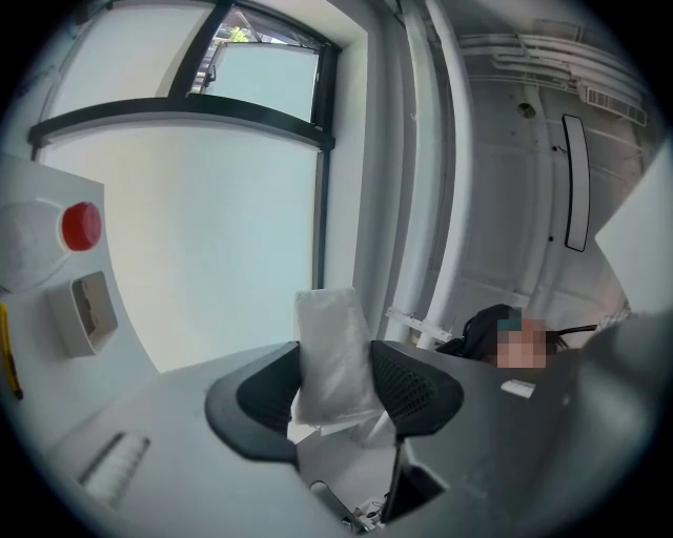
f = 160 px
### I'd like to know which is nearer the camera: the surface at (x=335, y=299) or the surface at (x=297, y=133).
surface at (x=335, y=299)

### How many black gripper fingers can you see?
Two fingers

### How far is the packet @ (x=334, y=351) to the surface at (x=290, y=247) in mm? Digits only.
958

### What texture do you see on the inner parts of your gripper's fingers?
They have a mesh-like texture with lots of small holes or dimples.

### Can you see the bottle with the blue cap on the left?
There is a bottle on the left, but its cap is red, not blue.

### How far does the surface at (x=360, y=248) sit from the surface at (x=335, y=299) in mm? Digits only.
837

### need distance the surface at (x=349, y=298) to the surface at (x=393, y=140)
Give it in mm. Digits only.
1146

